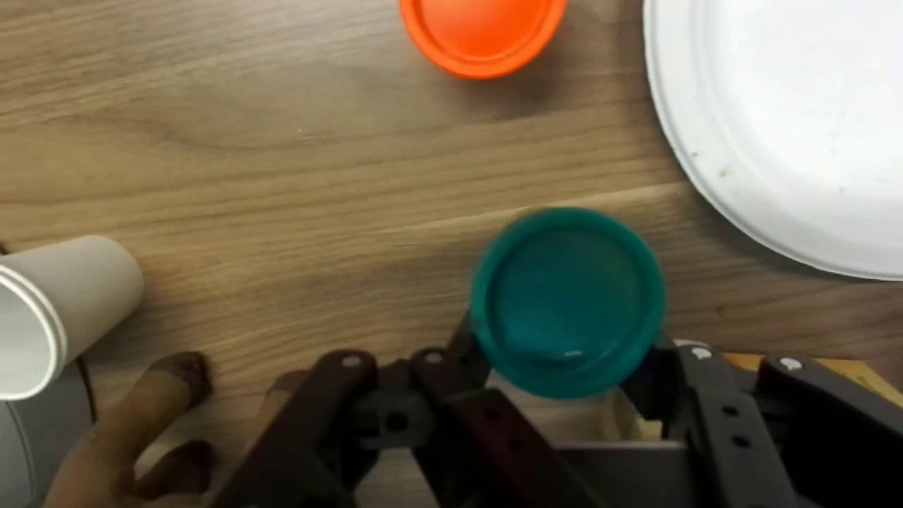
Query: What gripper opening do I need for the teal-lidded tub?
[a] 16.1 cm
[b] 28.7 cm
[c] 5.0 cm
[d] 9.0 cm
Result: [c]
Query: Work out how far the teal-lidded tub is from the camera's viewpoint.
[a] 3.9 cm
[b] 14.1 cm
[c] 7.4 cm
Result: [b]
